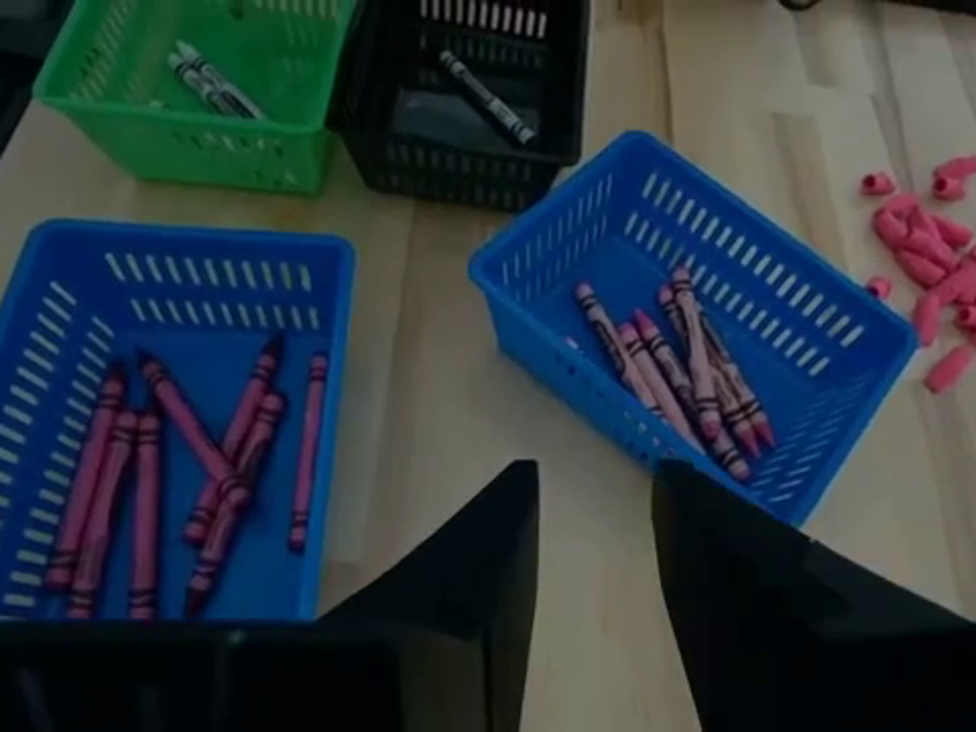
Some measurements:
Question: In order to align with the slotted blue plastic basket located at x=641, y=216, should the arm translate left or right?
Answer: right

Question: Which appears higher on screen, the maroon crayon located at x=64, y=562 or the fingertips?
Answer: the fingertips

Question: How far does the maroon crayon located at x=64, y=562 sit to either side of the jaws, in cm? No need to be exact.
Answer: 18 cm left

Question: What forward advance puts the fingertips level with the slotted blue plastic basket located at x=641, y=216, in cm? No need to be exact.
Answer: 23 cm

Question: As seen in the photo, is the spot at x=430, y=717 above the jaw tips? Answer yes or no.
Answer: no

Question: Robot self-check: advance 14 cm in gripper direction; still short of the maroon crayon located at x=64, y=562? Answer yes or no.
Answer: no

